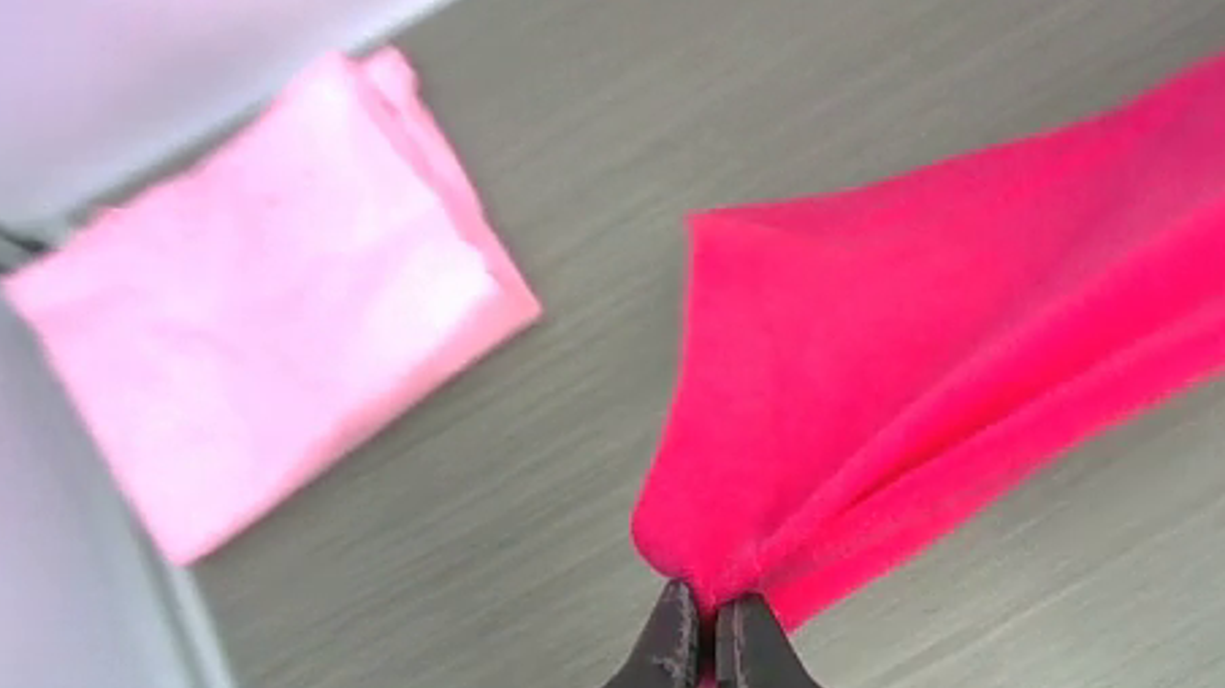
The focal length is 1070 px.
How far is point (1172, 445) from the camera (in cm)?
51.9
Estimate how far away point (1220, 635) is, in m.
0.497
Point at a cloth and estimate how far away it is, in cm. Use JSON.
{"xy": [239, 320], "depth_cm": 58.1}
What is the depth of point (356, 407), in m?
0.548
